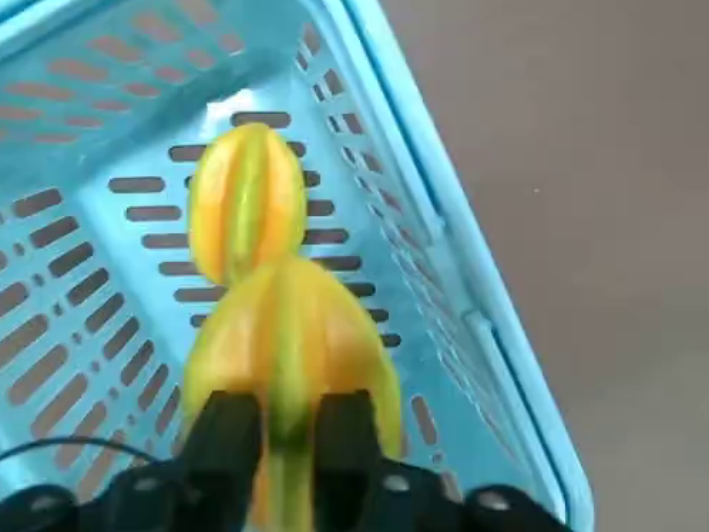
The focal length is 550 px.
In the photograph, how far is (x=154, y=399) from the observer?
0.337 meters

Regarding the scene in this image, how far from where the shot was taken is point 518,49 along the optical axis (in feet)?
1.160

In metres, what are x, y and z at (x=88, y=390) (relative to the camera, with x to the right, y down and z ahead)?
(-0.139, 0.065, 0.283)

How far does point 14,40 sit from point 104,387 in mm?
191

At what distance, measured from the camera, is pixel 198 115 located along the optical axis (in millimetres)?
339

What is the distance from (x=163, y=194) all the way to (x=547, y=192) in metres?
0.260

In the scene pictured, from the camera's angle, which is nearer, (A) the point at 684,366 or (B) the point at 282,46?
(B) the point at 282,46

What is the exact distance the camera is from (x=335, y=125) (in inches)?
11.95

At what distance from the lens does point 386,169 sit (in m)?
0.202

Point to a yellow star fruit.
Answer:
(286, 353)

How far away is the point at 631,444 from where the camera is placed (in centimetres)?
44.6

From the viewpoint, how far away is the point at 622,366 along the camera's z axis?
16.76 inches

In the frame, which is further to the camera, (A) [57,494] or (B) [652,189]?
(B) [652,189]

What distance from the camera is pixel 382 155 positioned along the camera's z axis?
7.77 inches

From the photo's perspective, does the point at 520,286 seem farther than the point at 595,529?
No

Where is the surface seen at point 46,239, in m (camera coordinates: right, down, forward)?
(-0.174, -0.015, 0.300)

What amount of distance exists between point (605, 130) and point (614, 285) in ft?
0.366

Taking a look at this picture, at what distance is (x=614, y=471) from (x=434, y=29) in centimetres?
36.5
